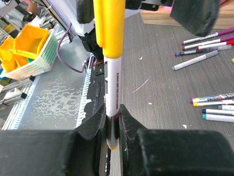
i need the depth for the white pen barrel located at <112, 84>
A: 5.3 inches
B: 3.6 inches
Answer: B
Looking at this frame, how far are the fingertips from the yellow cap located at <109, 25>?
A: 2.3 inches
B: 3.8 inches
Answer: B
